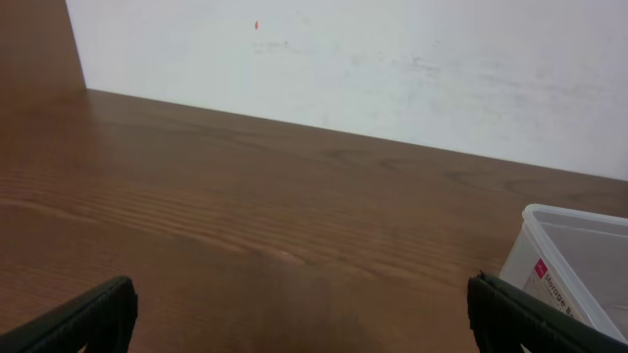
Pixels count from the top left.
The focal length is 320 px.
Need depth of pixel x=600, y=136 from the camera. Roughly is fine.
The camera is 21 inches from pixel x=600, y=136.
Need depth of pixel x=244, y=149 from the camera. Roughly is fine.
The camera is 20 inches from pixel x=244, y=149.
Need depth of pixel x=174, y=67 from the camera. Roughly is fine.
The camera is 23 inches from pixel x=174, y=67.
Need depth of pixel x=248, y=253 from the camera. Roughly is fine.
The camera is 13 inches from pixel x=248, y=253.
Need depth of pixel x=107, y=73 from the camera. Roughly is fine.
The camera is 24 inches from pixel x=107, y=73.
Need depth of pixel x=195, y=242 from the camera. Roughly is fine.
The camera is 13 inches from pixel x=195, y=242.
